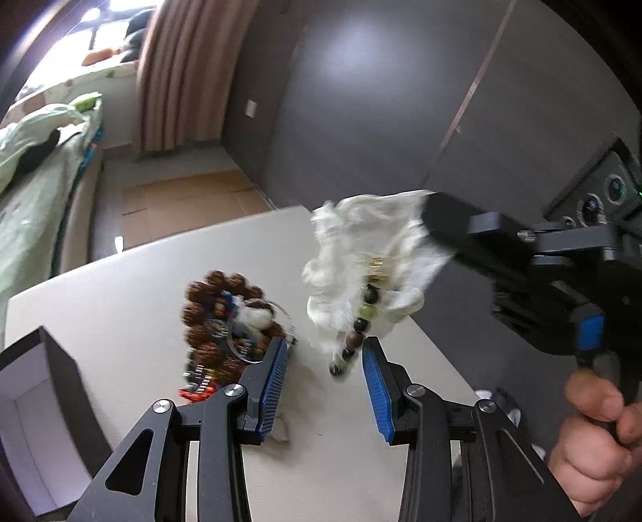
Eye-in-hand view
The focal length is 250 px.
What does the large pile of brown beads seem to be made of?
The brown beads seem to be made of wood or carved seeds.

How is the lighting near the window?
Very bright, overexposed

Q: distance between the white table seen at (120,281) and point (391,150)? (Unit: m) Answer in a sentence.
The distance from the white table seen at (120,281) to point (391,150) is 0.629 metres.

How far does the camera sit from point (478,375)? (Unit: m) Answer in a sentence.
Point (478,375) appears at a camera distance of 0.522 metres.

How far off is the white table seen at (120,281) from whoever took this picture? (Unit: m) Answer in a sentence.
Along the camera's viewing axis, the white table seen at (120,281) is 0.179 metres out.

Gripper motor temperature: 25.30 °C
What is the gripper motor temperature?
25.30 °C

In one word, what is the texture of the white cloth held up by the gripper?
Wrinkled

